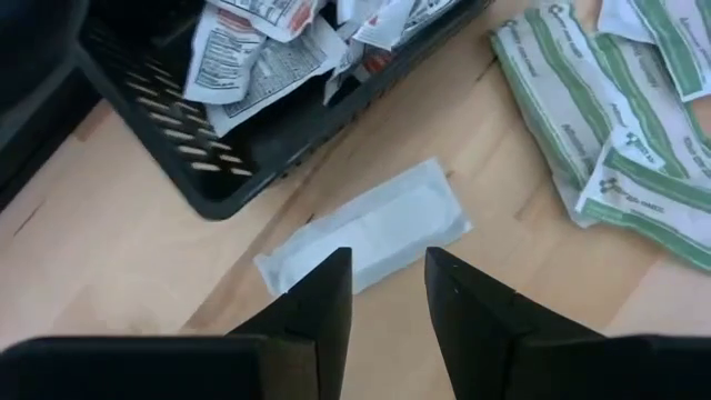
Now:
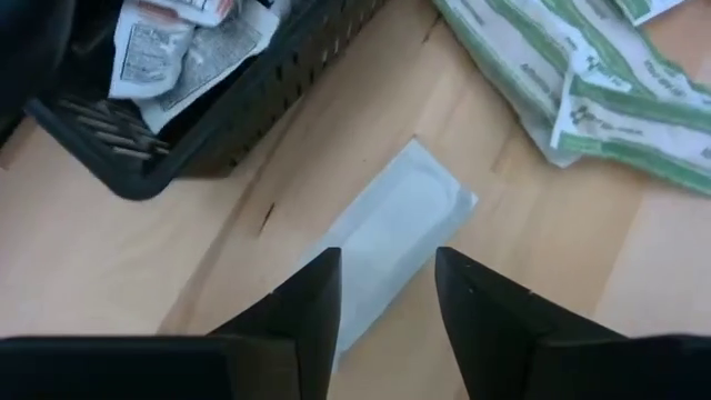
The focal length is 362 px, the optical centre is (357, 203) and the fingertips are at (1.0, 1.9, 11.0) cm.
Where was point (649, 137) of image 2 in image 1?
[669, 215]
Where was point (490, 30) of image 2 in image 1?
[540, 84]
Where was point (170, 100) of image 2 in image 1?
[236, 107]
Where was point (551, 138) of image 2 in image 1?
[577, 201]
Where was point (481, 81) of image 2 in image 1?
[522, 129]
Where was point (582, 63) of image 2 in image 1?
[621, 138]
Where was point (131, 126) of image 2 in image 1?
[201, 131]
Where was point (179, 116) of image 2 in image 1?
[243, 123]
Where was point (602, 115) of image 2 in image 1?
[629, 188]
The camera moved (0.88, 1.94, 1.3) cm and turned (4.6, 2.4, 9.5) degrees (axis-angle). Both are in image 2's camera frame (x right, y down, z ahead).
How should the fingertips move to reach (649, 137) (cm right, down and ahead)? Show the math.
Match in image 1: (669, 215)
Lens distortion: small
Without the rotation = (669, 215) rotated by (-4.6, -2.4, -9.5) degrees = (644, 194)
Shift in y = 194 − 137 = 57 px
Pixels from centre = 194 − 203 = -9 px
Depth = (focal length × move down − pixels from centre × move ahead) / shift = (362 × 1.94 − (-9) × 1.3) / 57 = (702.28 − (-11.7)) / 57 = 713.98 / 57 = 12.5 cm
Right of the camera = (x − centre x) × depth / focal length = (649 − 357) × 12.5 / 362 = 10.1 cm
Down from the camera = (y − centre y) × depth / focal length = (137 − 203) × 12.5 / 362 = -2.3 cm
From the fingertips = (right, down, depth) − fingertips = (10.1, -2.3, 12.5) − (1.0, 1.9, 11.0) = (9.1, -4.2, 1.5) cm
Would closing now pinch that exact spot? no
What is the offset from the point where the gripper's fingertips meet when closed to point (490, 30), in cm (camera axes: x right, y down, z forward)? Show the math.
Match in image 1: (540, 84)
Lens distortion: small
Without the rotation = (540, 84) rotated by (-4.6, -2.4, -9.5) degrees = (498, 91)
Shift in y = 91 − 30 = 61 px
Pixels from centre = 91 − 203 = -112 px
Depth = (focal length × move down − pixels from centre × move ahead) / shift = (362 × 1.94 − (-112) × 1.3) / 61 = (702.28 − (-145.6)) / 61 = 847.88 / 61 = 13.9 cm
Right of the camera = (x − centre x) × depth / focal length = (490 − 357) × 13.9 / 362 = 5.1 cm
Down from the camera = (y − centre y) × depth / focal length = (30 − 203) × 13.9 / 362 = -6.6 cm
From the fingertips = (right, down, depth) − fingertips = (5.1, -6.6, 13.9) − (1.0, 1.9, 11.0) = (4.1, -8.5, 2.9) cm
Would closing now pinch that exact spot? no
